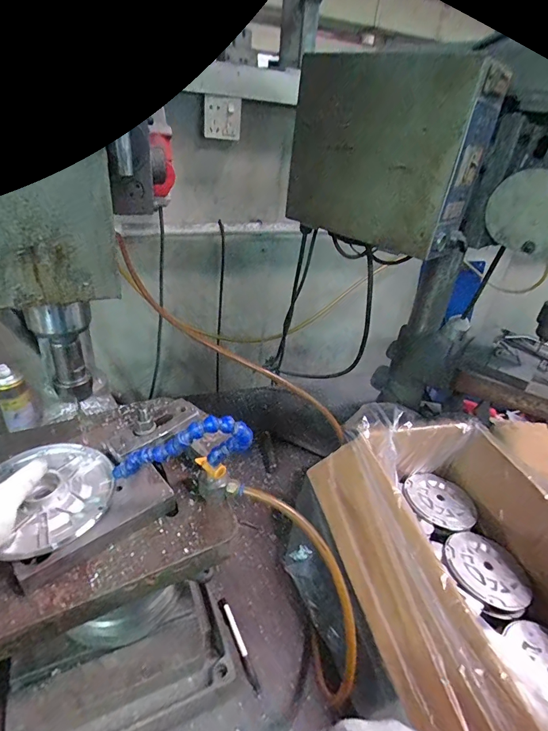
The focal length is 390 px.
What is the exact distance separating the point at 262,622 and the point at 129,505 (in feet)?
1.244

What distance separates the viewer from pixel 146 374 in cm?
118.7

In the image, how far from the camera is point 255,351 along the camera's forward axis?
130.3 cm

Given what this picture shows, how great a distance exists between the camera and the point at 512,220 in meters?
0.651

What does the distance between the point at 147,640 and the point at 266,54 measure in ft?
5.320

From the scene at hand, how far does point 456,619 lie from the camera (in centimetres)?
46.9

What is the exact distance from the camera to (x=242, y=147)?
959 mm

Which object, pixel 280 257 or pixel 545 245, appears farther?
pixel 280 257

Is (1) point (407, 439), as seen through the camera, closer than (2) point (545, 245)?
No

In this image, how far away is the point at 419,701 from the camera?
443 millimetres

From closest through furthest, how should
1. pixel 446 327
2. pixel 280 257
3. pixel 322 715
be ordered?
pixel 322 715, pixel 446 327, pixel 280 257

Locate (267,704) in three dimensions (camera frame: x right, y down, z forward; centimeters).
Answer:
(-0.8, 47.4, 54.9)

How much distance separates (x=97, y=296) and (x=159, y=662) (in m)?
0.495

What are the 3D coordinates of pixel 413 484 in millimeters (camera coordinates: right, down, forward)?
(289, 247, 811)

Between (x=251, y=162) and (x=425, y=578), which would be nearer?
(x=425, y=578)

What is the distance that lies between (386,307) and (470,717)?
3.539 feet

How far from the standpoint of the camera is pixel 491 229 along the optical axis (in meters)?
0.673

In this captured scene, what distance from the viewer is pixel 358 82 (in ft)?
1.920

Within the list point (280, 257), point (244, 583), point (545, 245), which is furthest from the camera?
point (280, 257)

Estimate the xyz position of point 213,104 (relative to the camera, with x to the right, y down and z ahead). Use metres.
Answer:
(-0.135, -0.585, 0.878)

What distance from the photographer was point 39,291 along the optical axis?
0.898 feet

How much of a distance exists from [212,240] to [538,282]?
938mm

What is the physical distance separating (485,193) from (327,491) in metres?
0.563
